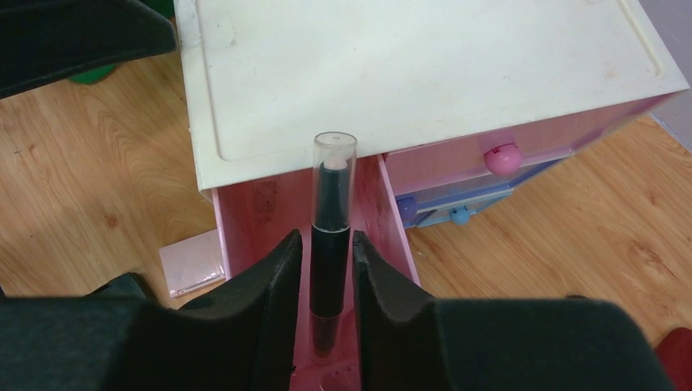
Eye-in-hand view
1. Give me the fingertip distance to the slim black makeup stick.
0.041 m
